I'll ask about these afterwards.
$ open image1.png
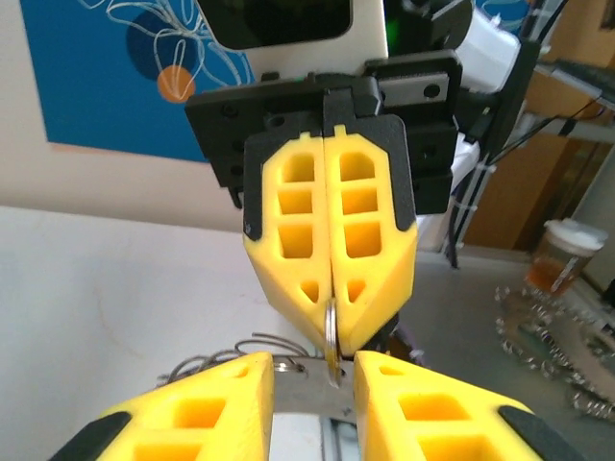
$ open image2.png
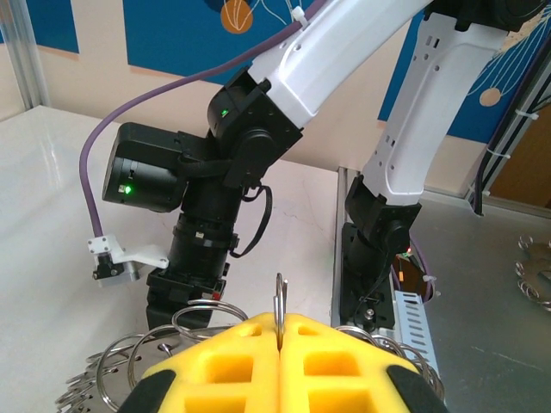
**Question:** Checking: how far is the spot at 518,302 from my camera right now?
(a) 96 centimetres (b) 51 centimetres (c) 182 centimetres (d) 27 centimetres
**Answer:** (b)

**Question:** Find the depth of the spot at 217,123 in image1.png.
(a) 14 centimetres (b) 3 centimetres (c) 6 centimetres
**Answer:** (a)

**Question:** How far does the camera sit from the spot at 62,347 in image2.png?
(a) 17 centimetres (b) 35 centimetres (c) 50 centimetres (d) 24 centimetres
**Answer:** (b)

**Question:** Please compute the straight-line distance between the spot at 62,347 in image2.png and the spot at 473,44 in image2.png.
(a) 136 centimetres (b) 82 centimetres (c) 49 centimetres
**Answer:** (c)

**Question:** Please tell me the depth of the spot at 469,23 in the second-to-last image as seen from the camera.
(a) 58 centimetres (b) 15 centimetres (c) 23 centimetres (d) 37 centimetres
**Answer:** (c)

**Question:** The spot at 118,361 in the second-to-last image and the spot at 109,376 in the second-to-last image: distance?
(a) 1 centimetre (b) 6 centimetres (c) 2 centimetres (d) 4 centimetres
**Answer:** (c)

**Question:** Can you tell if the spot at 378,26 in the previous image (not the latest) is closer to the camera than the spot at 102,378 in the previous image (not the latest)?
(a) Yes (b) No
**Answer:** (a)

